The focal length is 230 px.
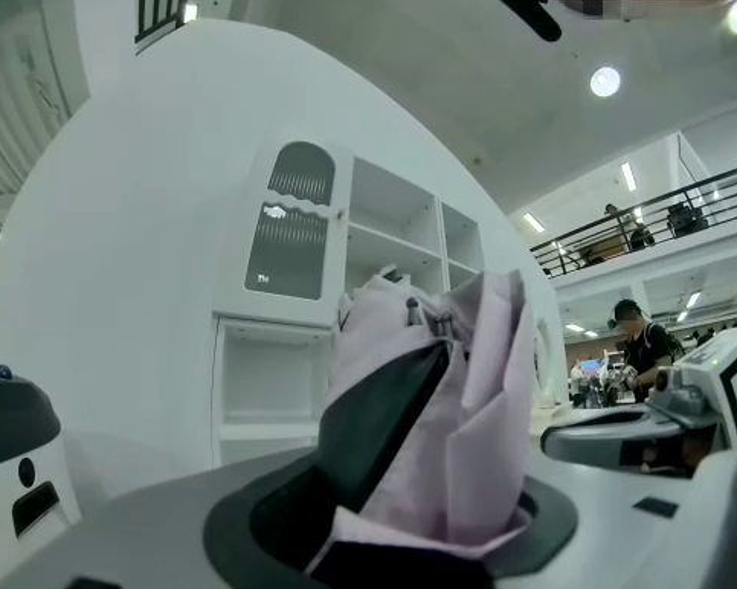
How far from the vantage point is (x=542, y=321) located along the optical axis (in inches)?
62.01

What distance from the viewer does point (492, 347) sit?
0.064 meters

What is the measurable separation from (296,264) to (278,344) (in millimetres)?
290

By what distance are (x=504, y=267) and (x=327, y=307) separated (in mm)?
1475

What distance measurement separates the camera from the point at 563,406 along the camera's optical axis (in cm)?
129.3

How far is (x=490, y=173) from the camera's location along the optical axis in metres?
4.251

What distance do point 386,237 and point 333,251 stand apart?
205mm

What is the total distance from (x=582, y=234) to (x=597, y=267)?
2.808ft

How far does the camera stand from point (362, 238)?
74.2 centimetres

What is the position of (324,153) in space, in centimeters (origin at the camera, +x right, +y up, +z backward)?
(-14.8, 46.5, -71.3)

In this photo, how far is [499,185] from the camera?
4.155 m

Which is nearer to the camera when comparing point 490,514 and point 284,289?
point 490,514

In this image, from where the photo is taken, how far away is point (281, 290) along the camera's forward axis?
518 mm

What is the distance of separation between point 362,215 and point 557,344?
207.4cm

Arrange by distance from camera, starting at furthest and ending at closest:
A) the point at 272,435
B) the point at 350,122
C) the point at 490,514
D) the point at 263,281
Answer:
the point at 350,122 → the point at 263,281 → the point at 272,435 → the point at 490,514

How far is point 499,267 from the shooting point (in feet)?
4.875

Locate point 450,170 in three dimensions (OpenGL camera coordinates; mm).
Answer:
(592, 943, -1584)

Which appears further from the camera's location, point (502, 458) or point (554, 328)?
point (554, 328)

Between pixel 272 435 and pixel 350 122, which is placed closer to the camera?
pixel 272 435

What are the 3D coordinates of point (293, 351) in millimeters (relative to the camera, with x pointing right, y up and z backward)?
(-245, -181, -716)

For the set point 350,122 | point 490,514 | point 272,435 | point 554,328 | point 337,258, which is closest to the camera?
point 490,514

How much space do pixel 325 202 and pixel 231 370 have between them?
562 millimetres

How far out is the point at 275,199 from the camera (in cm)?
58.3
